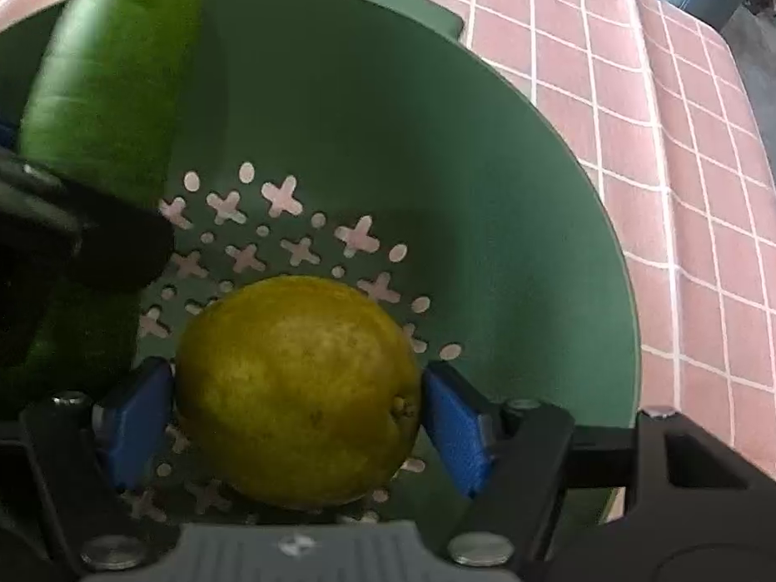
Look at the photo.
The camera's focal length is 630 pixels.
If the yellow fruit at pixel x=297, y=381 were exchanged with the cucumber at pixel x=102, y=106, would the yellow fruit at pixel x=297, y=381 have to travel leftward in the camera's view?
Yes.
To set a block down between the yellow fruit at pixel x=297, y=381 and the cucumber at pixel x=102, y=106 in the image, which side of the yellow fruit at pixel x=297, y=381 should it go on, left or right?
Left.
